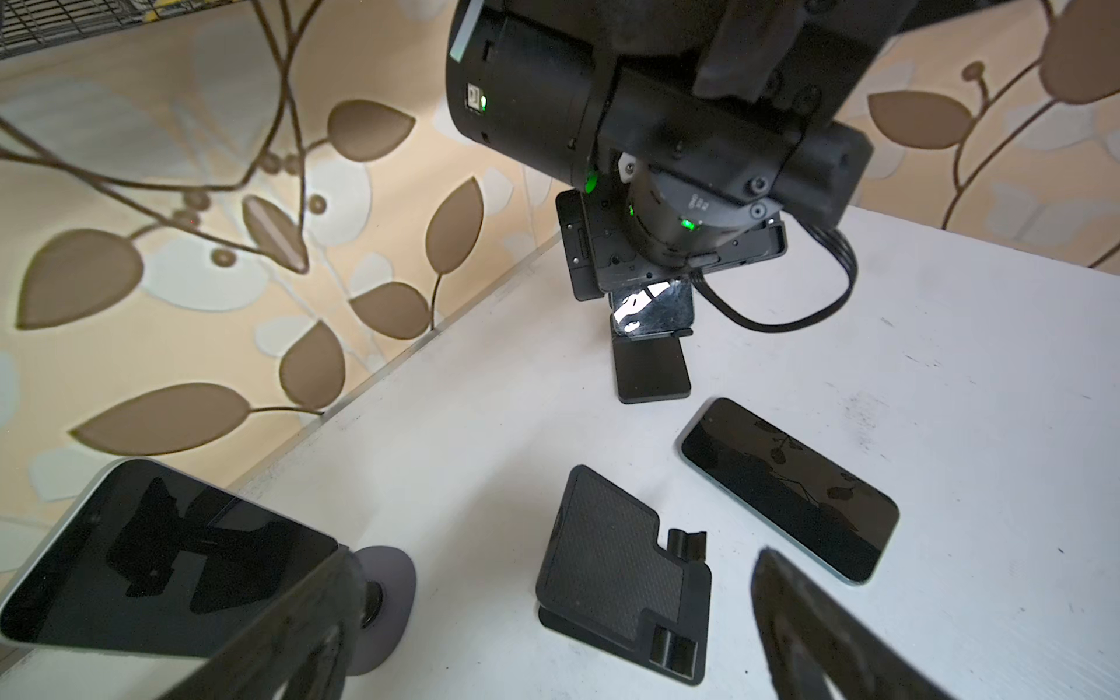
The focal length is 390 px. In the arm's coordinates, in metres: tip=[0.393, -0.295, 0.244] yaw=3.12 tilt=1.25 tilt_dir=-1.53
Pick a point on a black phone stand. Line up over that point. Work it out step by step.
Black phone stand: pixel (624, 594)
Spot straight below the gripper: (615, 691)
Offset right in the image ≈ 0.013 m
Offset up in the image ≈ 0.029 m
Image right, in the arm's axes = (cos(yaw), sin(yaw)) = (cos(3.12), sin(3.12)) = (-1.000, 0.022)
Image up, in the arm's axes = (-sin(yaw), cos(yaw)) = (-0.022, -1.000)
Move = offset right × image right + offset up × image up = 0.013 × (-1.000, 0.022) + 0.029 × (-0.022, -1.000) = (-0.014, -0.029) m
New position = tip + move = (0.393, -0.295) + (-0.014, -0.029) = (0.379, -0.324) m
Distance to move = √((-0.014)² + (-0.029)²) = 0.032 m
Already lined up (within 0.02 m)? 0.032 ≥ 0.02, so no
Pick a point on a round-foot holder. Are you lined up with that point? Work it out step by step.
Round-foot holder: pixel (387, 564)
Spot straight below the gripper: (615, 691)
Offset right in the image ≈ -0.183 m
Offset up in the image ≈ 0.081 m
Image right, in the arm's axes = (cos(yaw), sin(yaw)) = (cos(3.12), sin(3.12)) = (-1.000, 0.022)
Image up, in the arm's axes = (-sin(yaw), cos(yaw)) = (-0.022, -1.000)
Move = offset right × image right + offset up × image up = -0.183 × (-1.000, 0.022) + 0.081 × (-0.022, -1.000) = (0.181, -0.085) m
New position = tip + move = (0.393, -0.295) + (0.181, -0.085) = (0.574, -0.380) m
Distance to move = √(0.181² + (-0.085)²) = 0.200 m
Lined up (within 0.02 m)? 0.200 ≥ 0.02, so no
